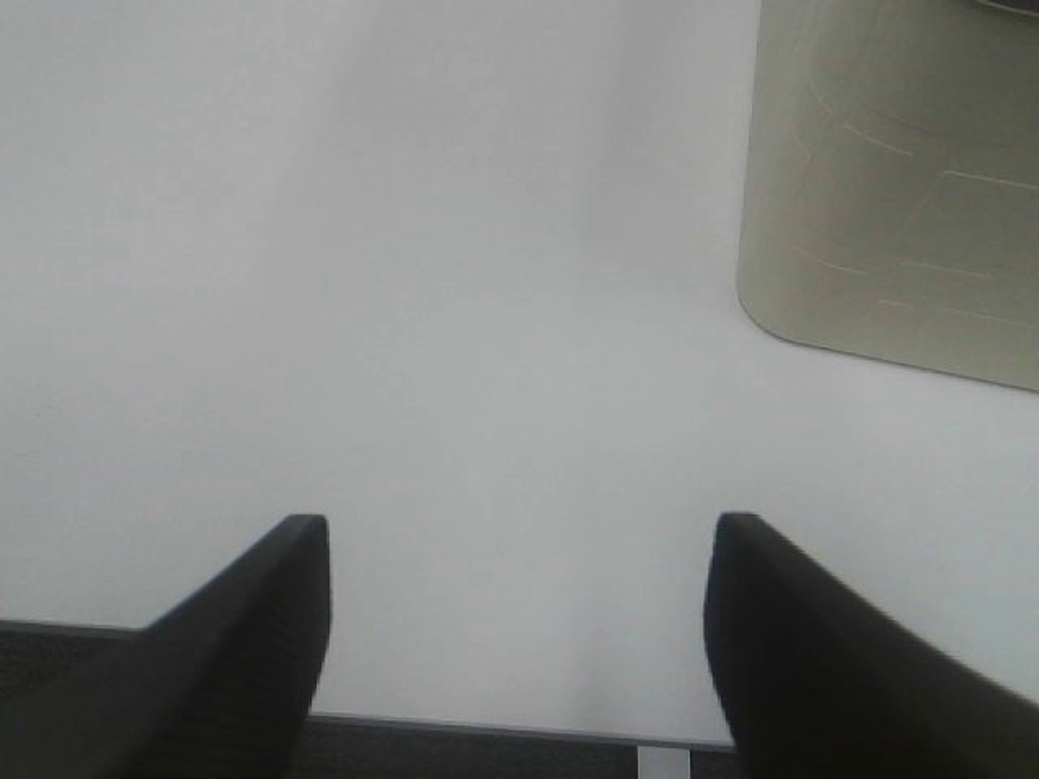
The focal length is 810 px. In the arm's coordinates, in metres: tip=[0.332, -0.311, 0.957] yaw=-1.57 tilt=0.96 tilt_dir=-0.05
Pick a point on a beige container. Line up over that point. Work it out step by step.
Beige container: at (893, 180)
Spot straight below the gripper: (466, 772)
Offset right in the image ≈ 0.139 m
Offset up in the image ≈ 0.170 m
Image right, in the arm's axes = (cos(yaw), sin(yaw)) = (cos(-1.57), sin(-1.57)) = (0.001, -1.000)
Image up, in the arm's axes = (-sin(yaw), cos(yaw)) = (1.000, 0.001)
Move = offset right × image right + offset up × image up = 0.139 × (0.001, -1.000) + 0.170 × (1.000, 0.001) = (0.170, -0.139) m
New position = tip + move = (0.332, -0.311) + (0.170, -0.139) = (0.502, -0.450) m
Distance to move = √(0.170² + (-0.139)²) = 0.220 m
Lined up before moving (within 0.02 m)? 0.220 ≥ 0.02, so no
